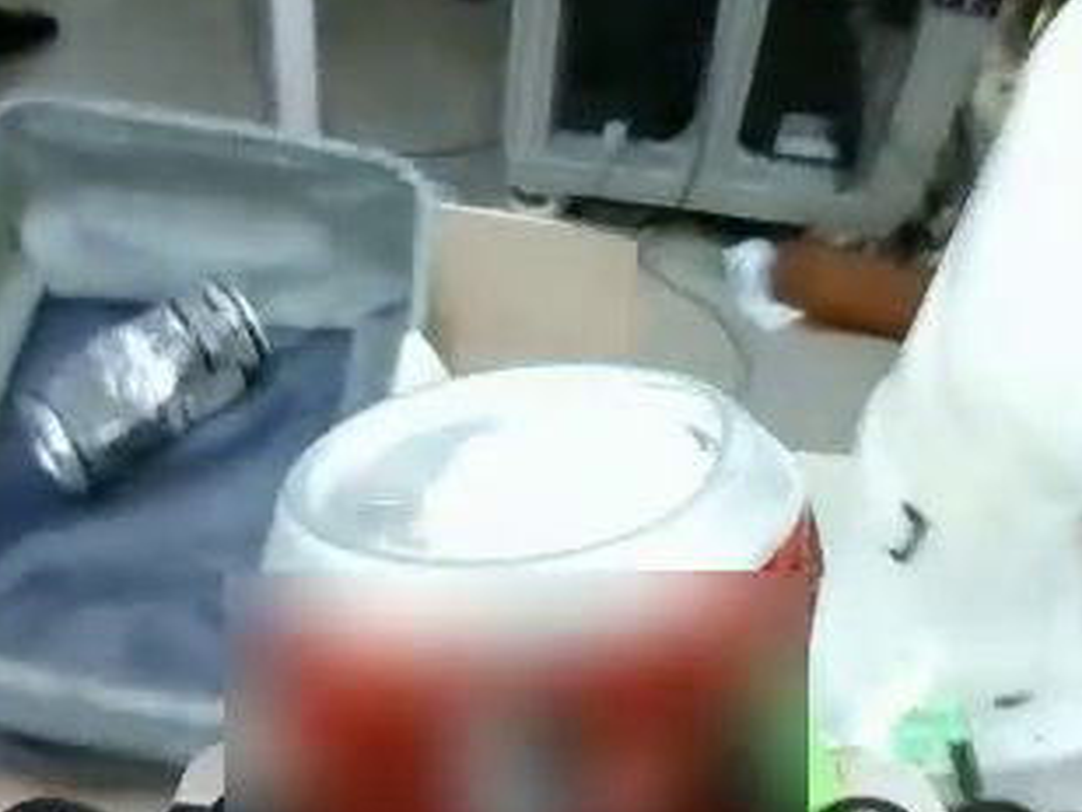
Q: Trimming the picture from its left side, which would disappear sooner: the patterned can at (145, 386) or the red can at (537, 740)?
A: The patterned can.
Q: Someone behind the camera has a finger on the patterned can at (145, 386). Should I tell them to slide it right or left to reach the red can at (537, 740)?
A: Right.
